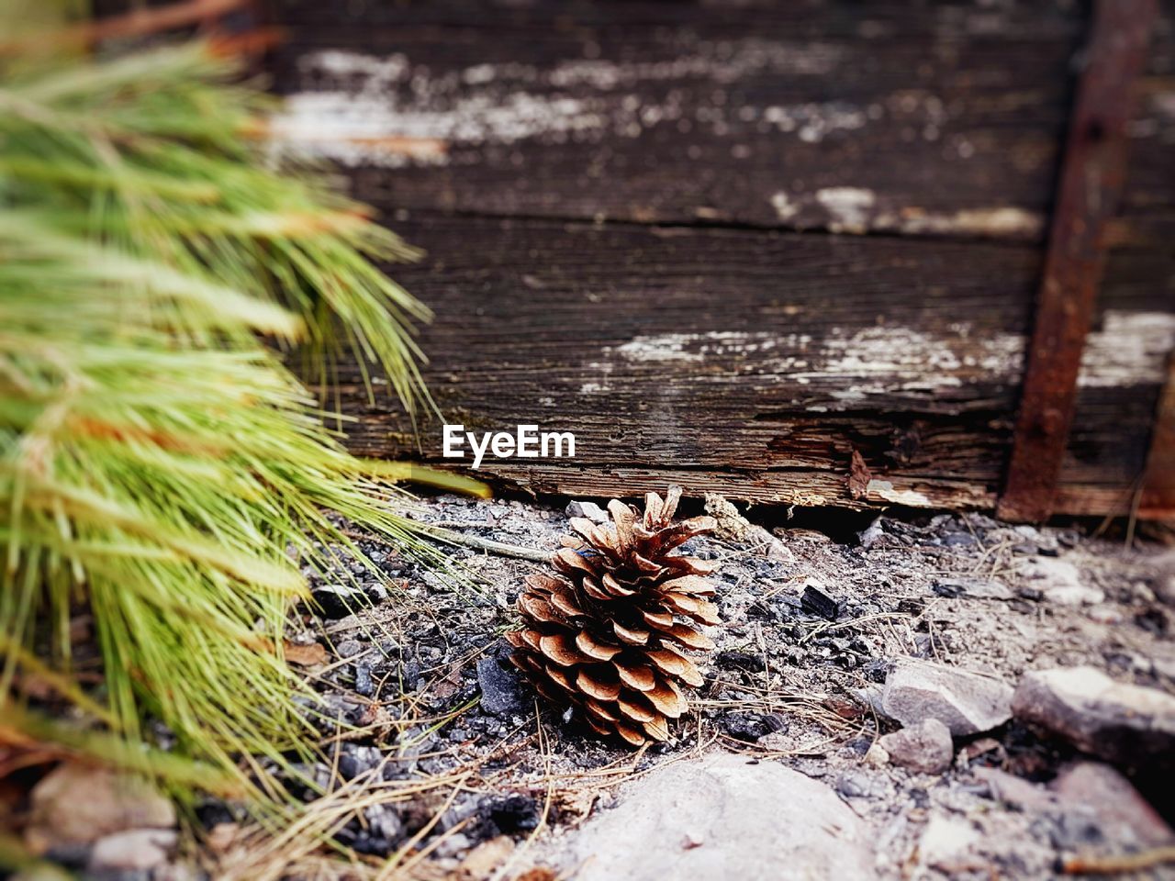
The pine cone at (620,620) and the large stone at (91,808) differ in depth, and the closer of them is the large stone.
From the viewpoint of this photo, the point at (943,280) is 12.2 inches away.
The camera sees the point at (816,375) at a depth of 12.8 inches.
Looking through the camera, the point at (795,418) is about 13.2 inches away.
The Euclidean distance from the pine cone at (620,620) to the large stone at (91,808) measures 6.6 inches.
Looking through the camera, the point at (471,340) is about 13.2 inches away.
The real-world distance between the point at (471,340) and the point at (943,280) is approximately 6.6 inches.
